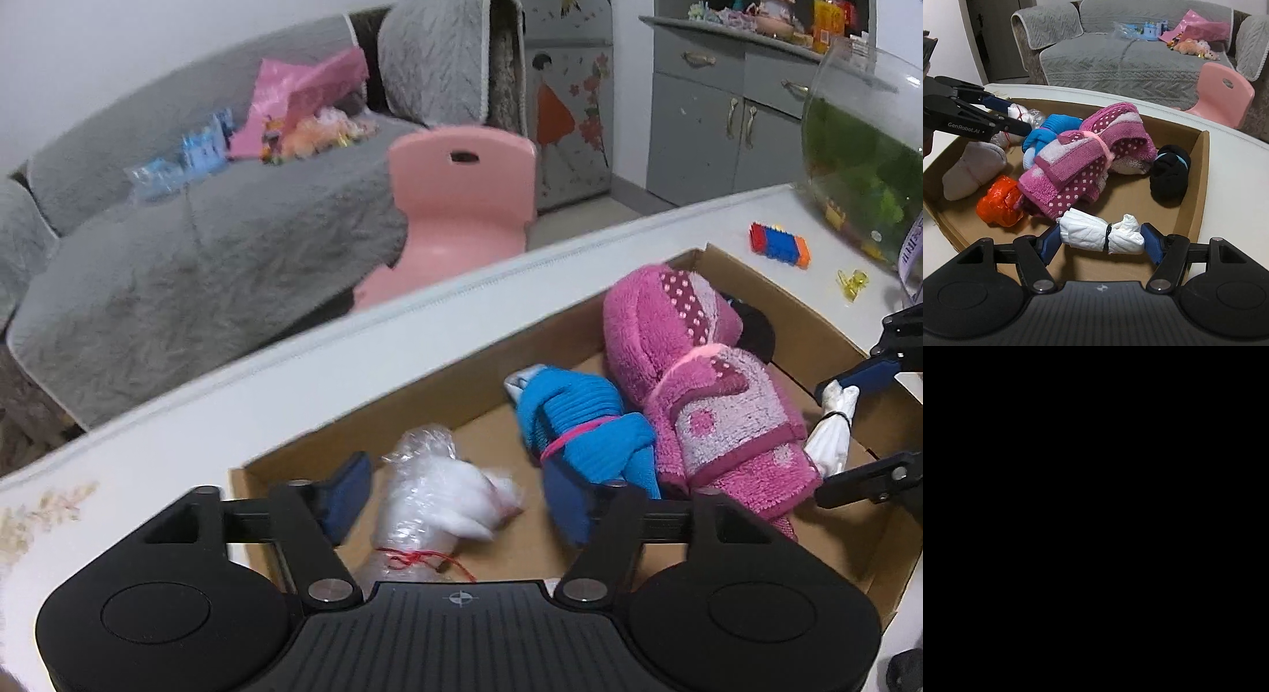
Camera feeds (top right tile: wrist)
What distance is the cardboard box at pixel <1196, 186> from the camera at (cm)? Looks like 15.3 cm.
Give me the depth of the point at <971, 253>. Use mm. Roughly 71 mm from the viewpoint.
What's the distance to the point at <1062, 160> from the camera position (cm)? The point at <1062, 160> sits about 15.9 cm away.
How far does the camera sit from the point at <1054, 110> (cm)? Maybe 27.8 cm.
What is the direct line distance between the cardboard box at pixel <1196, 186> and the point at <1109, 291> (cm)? The distance is about 13.4 cm.
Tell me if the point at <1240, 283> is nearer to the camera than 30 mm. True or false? false
